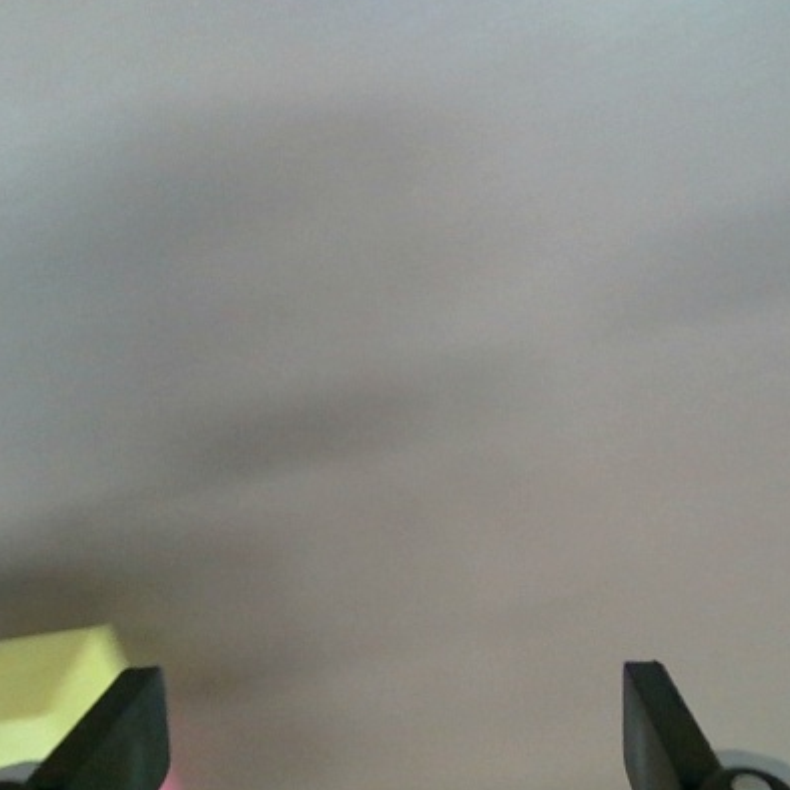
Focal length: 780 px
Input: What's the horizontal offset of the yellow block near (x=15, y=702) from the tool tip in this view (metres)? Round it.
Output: 0.19m to the left
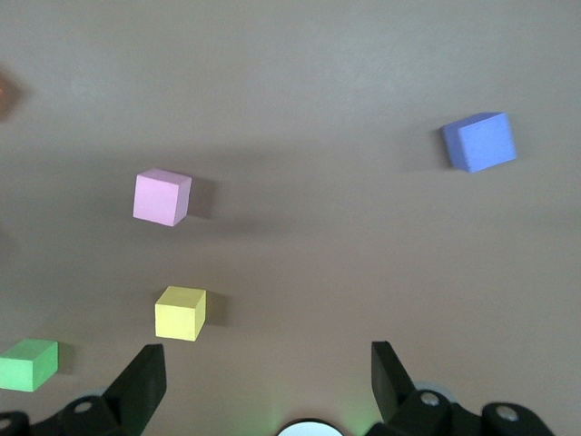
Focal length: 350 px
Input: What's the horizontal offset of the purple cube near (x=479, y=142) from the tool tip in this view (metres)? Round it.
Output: 0.25m to the right
